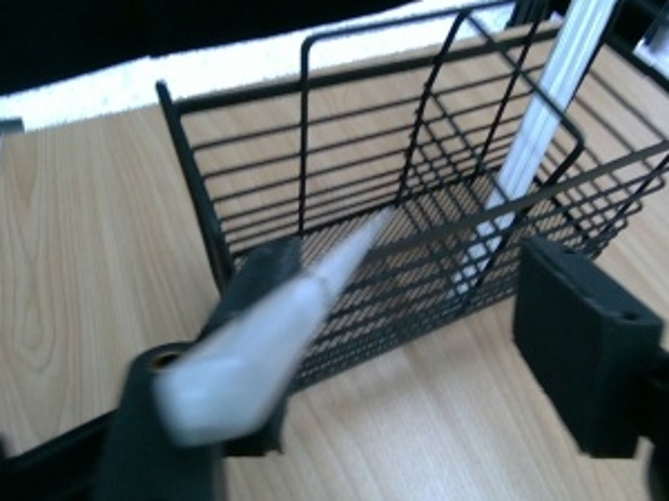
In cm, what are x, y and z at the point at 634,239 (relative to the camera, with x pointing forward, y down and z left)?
(31.0, -0.7, -20.1)

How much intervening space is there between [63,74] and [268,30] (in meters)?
0.484

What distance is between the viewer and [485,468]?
22.8 centimetres

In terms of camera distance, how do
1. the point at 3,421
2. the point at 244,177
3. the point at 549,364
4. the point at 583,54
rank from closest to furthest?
the point at 549,364 → the point at 583,54 → the point at 3,421 → the point at 244,177

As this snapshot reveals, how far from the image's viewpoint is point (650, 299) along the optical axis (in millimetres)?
283

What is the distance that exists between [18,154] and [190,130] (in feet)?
0.362

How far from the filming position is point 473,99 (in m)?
0.385

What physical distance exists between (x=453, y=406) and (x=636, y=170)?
0.792 feet

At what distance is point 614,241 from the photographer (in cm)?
30.8

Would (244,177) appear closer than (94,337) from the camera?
No

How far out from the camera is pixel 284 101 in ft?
1.231

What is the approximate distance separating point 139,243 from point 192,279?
0.043 meters

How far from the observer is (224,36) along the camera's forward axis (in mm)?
1188

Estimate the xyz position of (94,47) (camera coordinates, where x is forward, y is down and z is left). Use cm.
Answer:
(103.8, -42.4, 49.8)

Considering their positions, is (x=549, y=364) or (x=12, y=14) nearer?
(x=549, y=364)

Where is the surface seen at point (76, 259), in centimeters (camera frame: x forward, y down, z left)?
(28.9, 0.5, 14.8)

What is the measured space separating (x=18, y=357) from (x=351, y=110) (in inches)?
10.34

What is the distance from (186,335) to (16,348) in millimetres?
83

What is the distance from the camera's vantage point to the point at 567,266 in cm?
8.5

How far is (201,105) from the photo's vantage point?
0.171 meters

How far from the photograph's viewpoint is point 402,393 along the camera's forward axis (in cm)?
24.8

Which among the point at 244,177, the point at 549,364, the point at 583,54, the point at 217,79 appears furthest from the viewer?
the point at 217,79
